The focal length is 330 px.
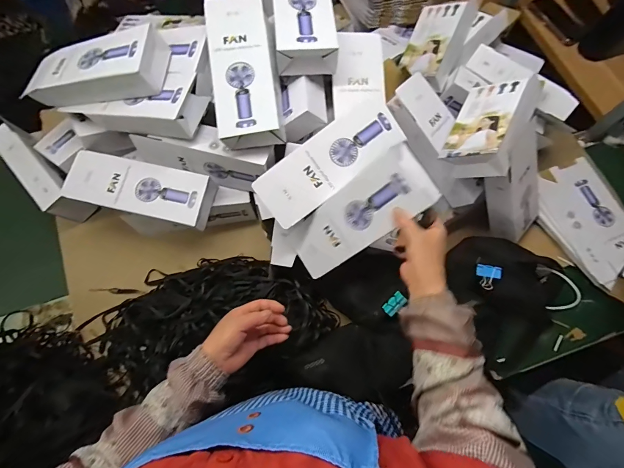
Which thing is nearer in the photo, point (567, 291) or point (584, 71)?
point (567, 291)

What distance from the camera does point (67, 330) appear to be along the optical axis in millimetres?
665

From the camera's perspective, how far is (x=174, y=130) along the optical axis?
53.7 cm

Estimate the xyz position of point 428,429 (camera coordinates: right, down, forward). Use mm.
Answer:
(131, 220, 368)

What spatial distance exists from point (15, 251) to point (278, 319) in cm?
69.2

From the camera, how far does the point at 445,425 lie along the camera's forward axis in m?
0.353

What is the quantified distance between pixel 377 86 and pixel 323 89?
3.89 inches

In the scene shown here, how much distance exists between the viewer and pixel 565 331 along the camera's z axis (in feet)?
2.177

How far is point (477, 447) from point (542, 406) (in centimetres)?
52.9

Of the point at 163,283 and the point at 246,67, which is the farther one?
the point at 163,283

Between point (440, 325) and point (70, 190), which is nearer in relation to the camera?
point (440, 325)

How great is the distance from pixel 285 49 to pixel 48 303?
682mm

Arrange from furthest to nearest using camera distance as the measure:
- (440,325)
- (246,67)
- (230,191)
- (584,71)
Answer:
(584,71) → (230,191) → (246,67) → (440,325)

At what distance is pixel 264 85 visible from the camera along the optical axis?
520mm

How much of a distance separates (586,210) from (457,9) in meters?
0.509

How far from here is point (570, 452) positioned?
61.8 centimetres

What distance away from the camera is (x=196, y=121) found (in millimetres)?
560

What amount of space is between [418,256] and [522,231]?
1.266 ft

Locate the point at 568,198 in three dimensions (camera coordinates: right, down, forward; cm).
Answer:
(54.9, -7.7, 70.1)

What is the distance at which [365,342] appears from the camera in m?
0.599

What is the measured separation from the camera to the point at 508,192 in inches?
22.71

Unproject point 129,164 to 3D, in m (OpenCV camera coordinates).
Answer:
(-0.333, -0.127, 0.598)

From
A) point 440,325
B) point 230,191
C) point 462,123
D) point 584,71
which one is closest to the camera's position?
point 440,325
